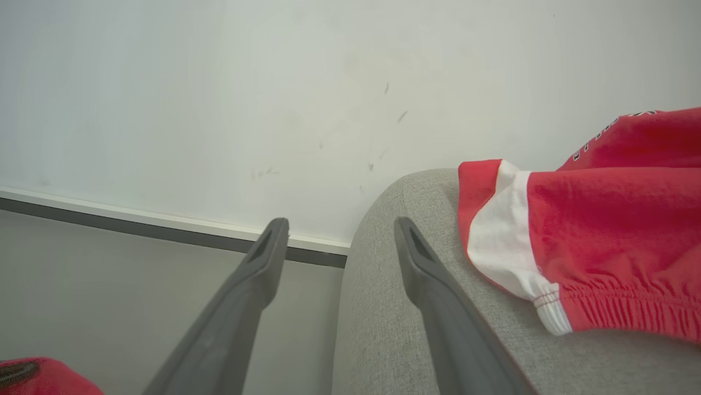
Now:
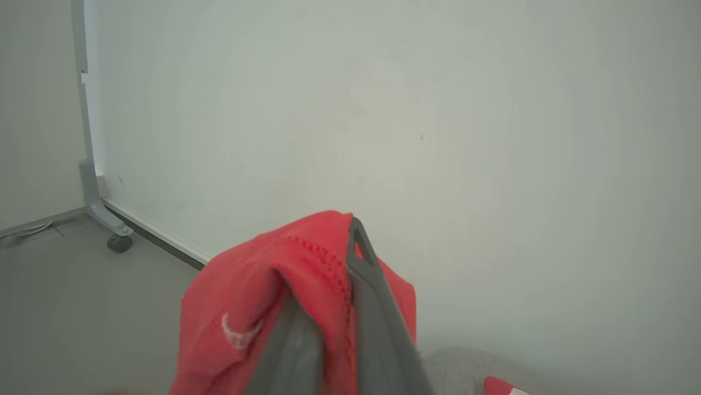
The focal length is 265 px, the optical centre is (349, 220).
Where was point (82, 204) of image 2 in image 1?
out of view
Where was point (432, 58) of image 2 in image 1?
out of view
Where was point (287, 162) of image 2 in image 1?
out of view
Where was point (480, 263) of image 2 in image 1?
[418, 67]
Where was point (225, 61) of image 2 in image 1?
out of view
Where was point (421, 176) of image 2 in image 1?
out of view
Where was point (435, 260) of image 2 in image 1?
[361, 80]
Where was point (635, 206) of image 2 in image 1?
out of view
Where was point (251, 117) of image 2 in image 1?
out of view
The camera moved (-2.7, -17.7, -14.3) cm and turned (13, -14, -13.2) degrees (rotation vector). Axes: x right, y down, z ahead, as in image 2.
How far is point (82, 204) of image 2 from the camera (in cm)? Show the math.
Match in image 1: out of view, so can't triangulate
Depth ≈ 82.7 cm
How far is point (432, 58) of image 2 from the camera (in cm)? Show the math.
Match in image 1: out of view, so can't triangulate
Depth ≈ 42.9 cm
